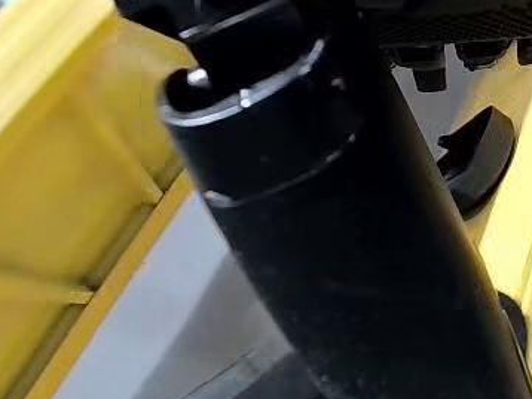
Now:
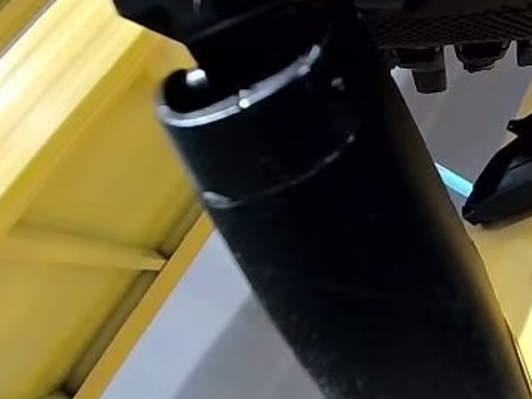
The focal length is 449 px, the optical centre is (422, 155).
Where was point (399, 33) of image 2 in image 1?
on the gripper
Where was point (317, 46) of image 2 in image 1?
on the gripper
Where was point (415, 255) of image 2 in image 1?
on the gripper
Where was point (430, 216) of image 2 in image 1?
on the gripper
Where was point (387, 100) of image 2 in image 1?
on the gripper
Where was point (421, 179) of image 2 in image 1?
on the gripper
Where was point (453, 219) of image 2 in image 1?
on the gripper
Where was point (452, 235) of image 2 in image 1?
on the gripper
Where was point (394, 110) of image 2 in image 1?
on the gripper
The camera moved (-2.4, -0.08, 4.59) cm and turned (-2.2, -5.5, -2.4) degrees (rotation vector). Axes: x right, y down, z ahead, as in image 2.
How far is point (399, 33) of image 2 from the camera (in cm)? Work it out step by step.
In image 1: it moves with the camera, so can't triangulate
Depth by eye ≈ 7.1 cm
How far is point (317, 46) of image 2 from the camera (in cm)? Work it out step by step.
In image 1: it moves with the camera, so can't triangulate
Depth by eye ≈ 5.6 cm
